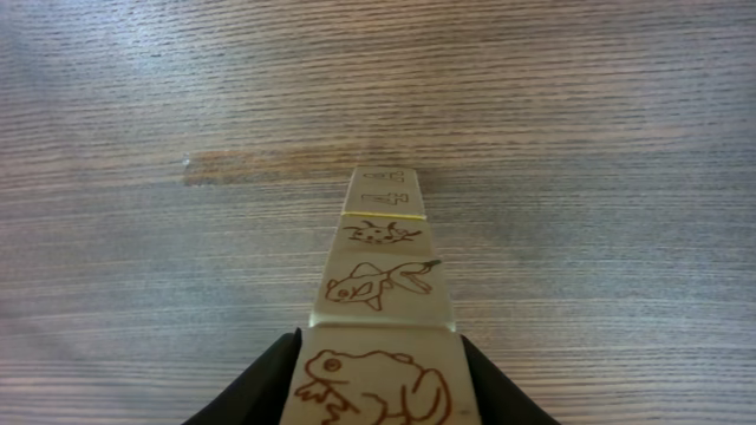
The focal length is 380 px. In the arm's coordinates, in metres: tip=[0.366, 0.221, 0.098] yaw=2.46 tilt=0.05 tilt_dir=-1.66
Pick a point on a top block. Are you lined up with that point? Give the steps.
Top block: at (384, 195)
Spot straight below the gripper: (382, 200)
Offset right in the image ≈ 0.001 m
Offset up in the image ≈ 0.018 m
Image right, in the arm's axes = (cos(yaw), sin(yaw)) = (cos(2.46), sin(2.46)) = (-0.777, 0.630)
Image up, in the arm's axes = (-sin(yaw), cos(yaw)) = (-0.630, -0.777)
Move = offset right * image right + offset up * image up = 0.001 * (-0.777, 0.630) + 0.018 * (-0.630, -0.777) = (-0.012, -0.013) m
Goal = tip + move = (0.366, 0.221) + (-0.012, -0.013) = (0.354, 0.208) m
Distance to move = sqrt((-0.012)^2 + (-0.013)^2) = 0.018 m
Lined up (within 0.02 m)? 0.018 < 0.02, so yes
